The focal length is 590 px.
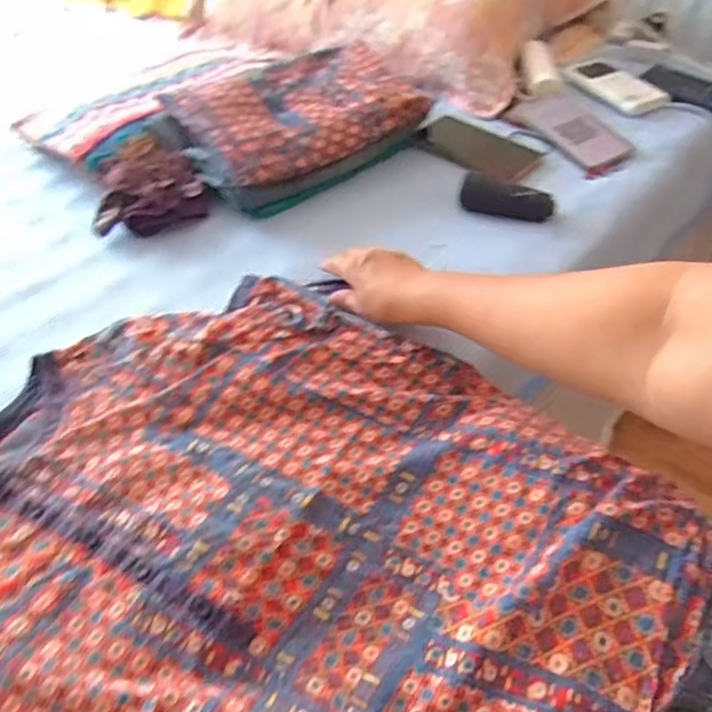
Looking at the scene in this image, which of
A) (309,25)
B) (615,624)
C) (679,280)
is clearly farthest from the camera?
(309,25)

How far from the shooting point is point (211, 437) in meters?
0.49

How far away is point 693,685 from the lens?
1.199 feet

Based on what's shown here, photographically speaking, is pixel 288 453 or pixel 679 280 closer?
pixel 679 280

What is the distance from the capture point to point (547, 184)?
2.459ft

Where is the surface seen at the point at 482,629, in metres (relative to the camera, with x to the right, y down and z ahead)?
(0.082, 0.178, 0.387)

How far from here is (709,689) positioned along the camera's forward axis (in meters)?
0.36

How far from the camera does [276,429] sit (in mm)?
496

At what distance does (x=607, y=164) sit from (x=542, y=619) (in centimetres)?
59.8

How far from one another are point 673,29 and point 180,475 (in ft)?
3.29

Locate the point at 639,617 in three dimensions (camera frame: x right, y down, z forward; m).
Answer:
(0.183, 0.168, 0.383)

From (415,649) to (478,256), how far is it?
0.43 m

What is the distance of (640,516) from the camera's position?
0.41 m

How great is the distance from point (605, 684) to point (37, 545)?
39.2cm

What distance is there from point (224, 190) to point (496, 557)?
0.51 meters

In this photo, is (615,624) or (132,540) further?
(132,540)

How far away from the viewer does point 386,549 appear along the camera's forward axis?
0.44 meters

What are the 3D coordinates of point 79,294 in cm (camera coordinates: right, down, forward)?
(-29.8, -6.6, 64.1)

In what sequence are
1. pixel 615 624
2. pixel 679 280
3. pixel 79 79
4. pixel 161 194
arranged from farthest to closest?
pixel 79 79 → pixel 161 194 → pixel 615 624 → pixel 679 280

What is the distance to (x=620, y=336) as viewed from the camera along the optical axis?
356 mm

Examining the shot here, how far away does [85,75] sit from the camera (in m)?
1.30

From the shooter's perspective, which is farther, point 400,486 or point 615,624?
point 400,486

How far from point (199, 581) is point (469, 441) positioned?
0.23 metres
